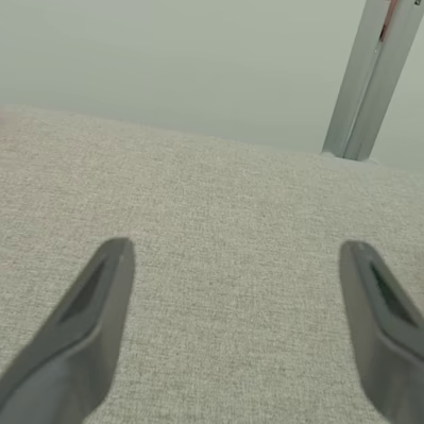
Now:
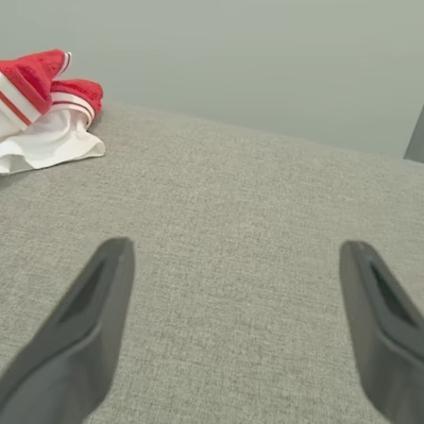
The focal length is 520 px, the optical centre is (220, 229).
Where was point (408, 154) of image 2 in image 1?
[326, 147]
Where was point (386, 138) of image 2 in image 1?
[298, 132]
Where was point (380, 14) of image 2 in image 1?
[289, 7]
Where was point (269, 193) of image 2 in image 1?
[165, 196]
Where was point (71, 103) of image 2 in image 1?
out of view
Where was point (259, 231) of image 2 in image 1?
[151, 237]
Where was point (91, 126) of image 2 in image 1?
out of view
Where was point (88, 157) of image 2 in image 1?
out of view
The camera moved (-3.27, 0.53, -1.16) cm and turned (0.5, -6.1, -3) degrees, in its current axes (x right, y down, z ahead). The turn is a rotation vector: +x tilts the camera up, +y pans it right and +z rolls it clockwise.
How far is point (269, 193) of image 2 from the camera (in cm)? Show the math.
Same point in image 1: (165, 196)
Lens distortion: small
Without the rotation = (165, 196) rotated by (-0.5, 6.1, 3) degrees = (222, 199)
Disparity in x = 222 - 269 = -47 px
Pixels from centre = 222 - 220 = 2 px
Depth = (focal length * move right - pixels from centre * move ahead) / disparity = (520 * (-3.27) - 2 * (-1.16)) / (-47) = (-1700.4 - (-2.32)) / (-47) = -1698.08 / (-47) = 36.1 cm
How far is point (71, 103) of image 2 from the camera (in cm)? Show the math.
Same point in image 1: out of view, so can't triangulate
Estimated depth: about 39.4 cm
